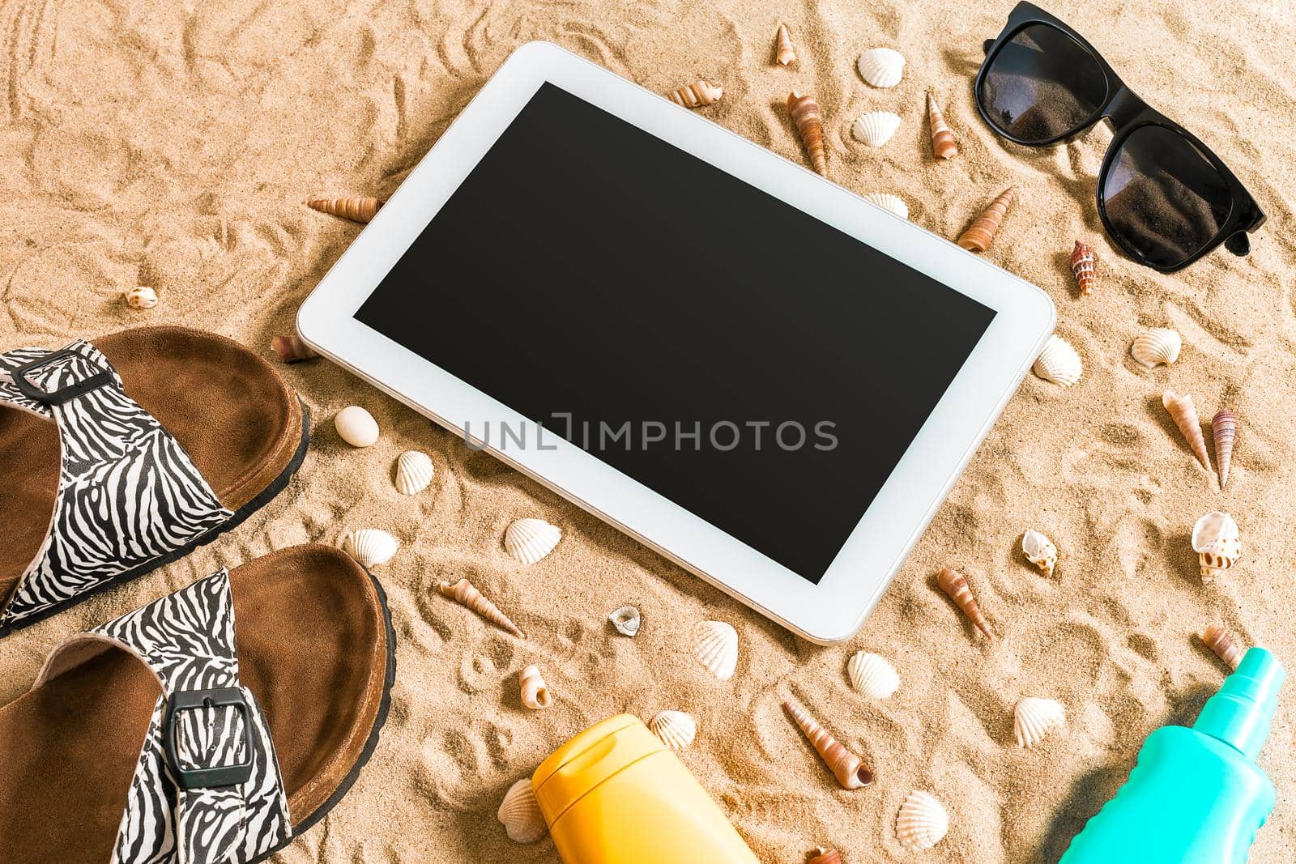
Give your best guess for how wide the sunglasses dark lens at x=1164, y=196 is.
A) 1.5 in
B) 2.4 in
B) 2.4 in
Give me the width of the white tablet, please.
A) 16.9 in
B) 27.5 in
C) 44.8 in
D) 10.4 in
D) 10.4 in
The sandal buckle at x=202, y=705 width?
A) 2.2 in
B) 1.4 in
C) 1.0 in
B) 1.4 in
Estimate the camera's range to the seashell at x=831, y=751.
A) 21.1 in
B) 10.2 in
A) 21.1 in
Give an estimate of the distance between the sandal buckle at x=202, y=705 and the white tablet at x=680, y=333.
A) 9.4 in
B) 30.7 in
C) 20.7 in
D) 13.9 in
A) 9.4 in
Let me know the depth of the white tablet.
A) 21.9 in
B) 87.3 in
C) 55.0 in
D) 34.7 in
A) 21.9 in
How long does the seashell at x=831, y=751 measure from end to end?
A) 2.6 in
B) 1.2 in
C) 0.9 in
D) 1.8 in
D) 1.8 in
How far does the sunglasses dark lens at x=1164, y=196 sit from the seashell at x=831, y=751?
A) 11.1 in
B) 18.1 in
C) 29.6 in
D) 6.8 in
A) 11.1 in
